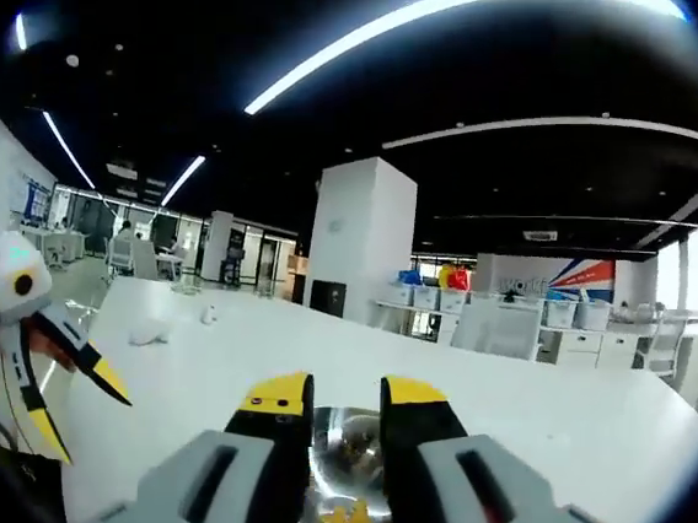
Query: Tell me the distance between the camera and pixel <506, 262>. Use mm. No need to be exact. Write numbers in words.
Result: Seven thousand two hundred two millimetres.
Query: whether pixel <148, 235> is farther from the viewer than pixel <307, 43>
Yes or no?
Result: Yes.
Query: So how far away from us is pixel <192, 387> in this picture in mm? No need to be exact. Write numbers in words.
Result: Three hundred seventy millimetres.
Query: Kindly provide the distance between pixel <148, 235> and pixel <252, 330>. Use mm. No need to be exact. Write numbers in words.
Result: Seven thousand six millimetres.
